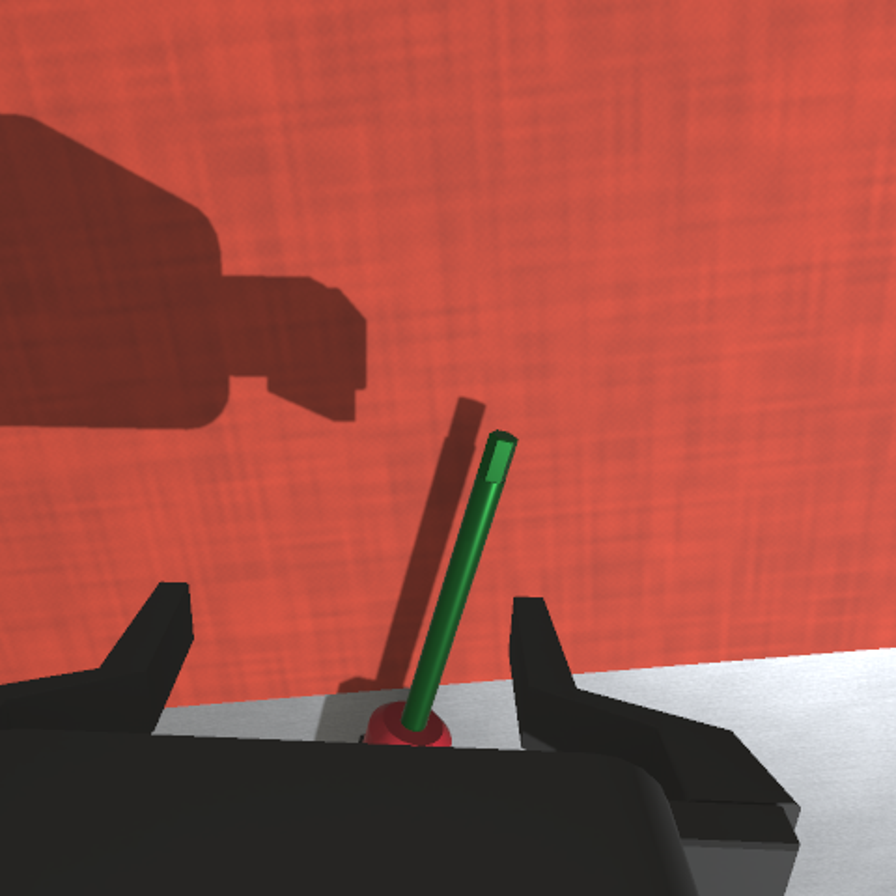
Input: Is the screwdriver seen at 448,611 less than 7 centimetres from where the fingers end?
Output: Yes
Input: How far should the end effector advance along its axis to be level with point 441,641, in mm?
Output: Around 45 millimetres forward.
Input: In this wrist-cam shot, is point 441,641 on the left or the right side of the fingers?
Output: Right.
